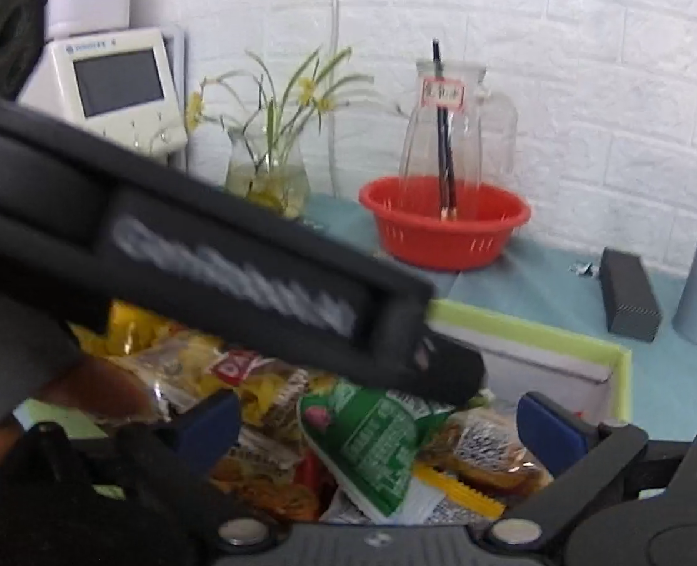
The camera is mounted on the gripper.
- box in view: YES
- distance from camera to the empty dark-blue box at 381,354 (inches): not in frame
